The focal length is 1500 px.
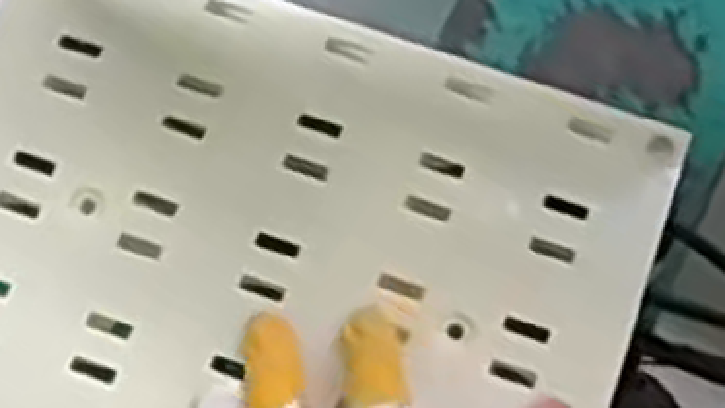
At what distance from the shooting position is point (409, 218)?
0.494 meters

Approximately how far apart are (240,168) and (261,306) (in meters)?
0.046

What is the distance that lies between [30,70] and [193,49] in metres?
0.056

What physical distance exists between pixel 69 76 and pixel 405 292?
0.439 feet

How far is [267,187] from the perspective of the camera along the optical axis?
0.496 m

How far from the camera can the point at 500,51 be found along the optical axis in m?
0.680

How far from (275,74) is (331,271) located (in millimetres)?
69

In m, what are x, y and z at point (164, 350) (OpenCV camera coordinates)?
(-0.064, 0.047, 0.486)

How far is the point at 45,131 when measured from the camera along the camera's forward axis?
499 mm

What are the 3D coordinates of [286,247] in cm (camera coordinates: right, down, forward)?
(-2.5, 1.4, 49.2)

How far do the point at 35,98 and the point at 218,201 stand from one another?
0.233 ft

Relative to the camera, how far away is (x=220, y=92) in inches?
19.74

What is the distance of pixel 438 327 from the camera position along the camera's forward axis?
489mm

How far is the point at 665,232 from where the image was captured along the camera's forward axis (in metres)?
0.496

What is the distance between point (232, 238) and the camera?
19.40 inches

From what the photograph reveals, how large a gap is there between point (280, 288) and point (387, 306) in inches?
1.38

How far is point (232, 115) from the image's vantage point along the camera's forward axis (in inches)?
19.70

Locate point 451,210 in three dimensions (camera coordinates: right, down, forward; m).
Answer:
(0.029, 0.002, 0.495)
